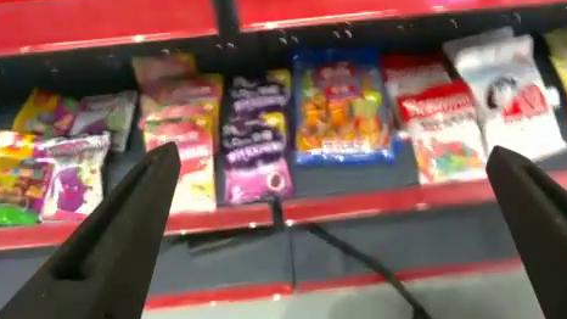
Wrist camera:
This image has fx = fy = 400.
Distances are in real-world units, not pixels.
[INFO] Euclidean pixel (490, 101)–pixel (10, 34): 63.6cm
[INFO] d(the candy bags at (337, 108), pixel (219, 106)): 20.5cm
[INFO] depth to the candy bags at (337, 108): 65.2cm
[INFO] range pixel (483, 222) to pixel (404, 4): 85.0cm
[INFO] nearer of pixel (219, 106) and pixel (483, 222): pixel (219, 106)
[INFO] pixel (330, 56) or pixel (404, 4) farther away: pixel (330, 56)
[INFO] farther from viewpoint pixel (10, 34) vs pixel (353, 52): pixel (353, 52)
